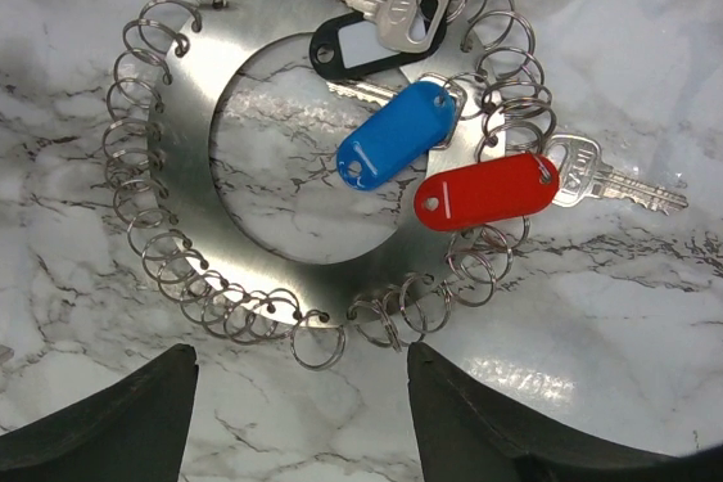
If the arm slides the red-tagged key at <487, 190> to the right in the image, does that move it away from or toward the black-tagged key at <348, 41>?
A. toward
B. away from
B
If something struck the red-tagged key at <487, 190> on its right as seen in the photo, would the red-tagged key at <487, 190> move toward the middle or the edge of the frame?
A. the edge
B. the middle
B
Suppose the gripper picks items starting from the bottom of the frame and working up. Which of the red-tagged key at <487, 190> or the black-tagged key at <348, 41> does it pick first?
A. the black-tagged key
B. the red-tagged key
B
